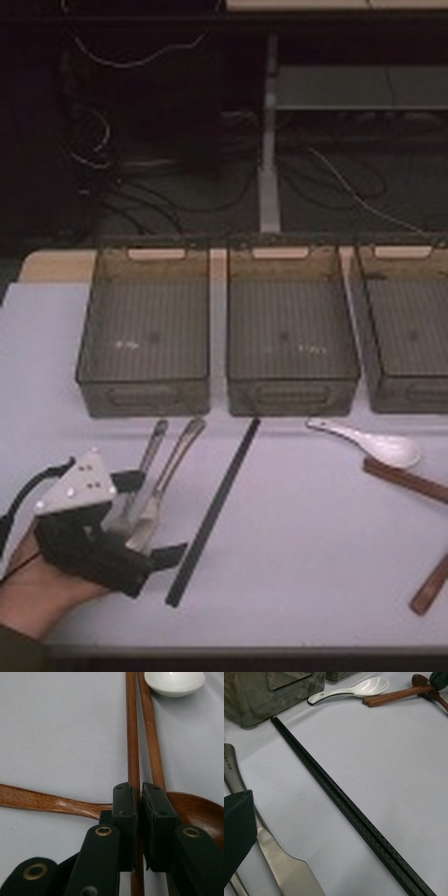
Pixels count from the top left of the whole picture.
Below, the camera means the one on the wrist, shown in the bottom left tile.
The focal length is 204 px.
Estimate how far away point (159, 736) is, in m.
0.146
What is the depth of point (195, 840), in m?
0.062
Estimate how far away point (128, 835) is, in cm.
7.3
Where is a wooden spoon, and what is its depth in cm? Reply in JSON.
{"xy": [12, 796], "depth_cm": 12.9}
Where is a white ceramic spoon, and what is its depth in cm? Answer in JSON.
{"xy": [174, 682], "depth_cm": 15.2}
